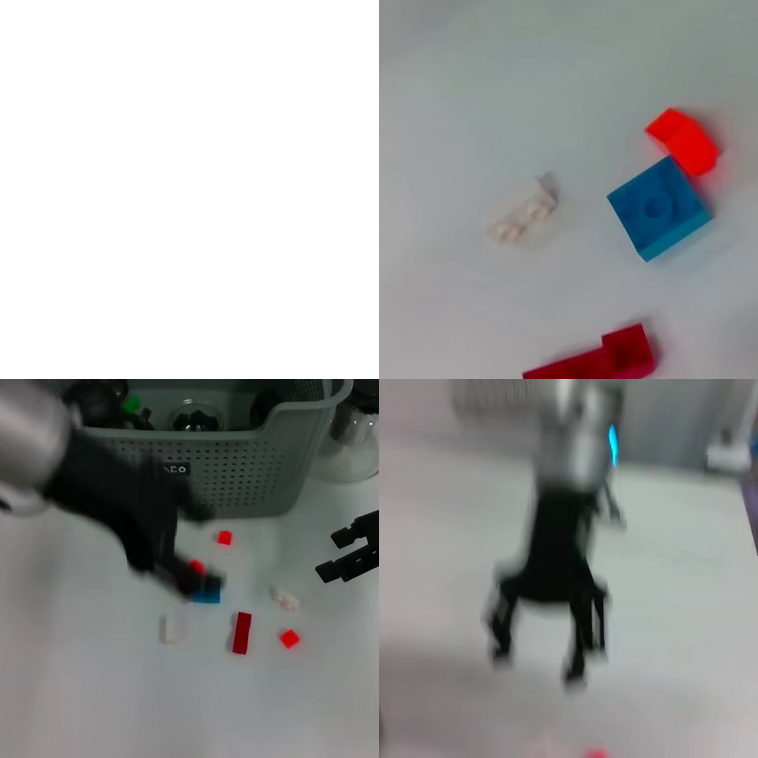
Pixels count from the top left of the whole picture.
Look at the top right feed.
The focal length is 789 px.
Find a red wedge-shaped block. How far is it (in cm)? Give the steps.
Pixel: (685, 140)
Edges: (672, 155), (702, 124)
Span in pixels = √((702 − 672)² + (155 − 124)²) = 43 px
Actual span ≈ 1.8 cm
Depth = focal length × actual span ÷ span in pixels = 789 × 1.8 ÷ 43 = 33.0 cm
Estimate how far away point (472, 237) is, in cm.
35.9
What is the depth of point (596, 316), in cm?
31.5
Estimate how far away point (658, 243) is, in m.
0.311
